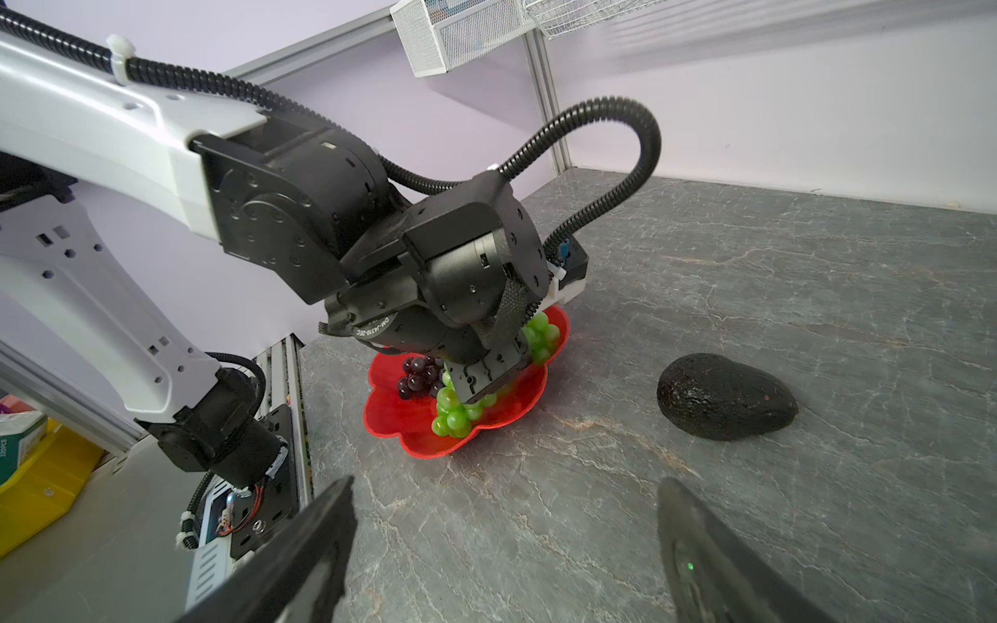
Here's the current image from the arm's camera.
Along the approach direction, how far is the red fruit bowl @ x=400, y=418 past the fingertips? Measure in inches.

9.1 in

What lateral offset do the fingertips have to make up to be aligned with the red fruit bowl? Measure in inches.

Left 4.4 in

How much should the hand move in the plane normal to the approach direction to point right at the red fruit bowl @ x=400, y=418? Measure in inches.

Left 4.4 in; down 7.9 in

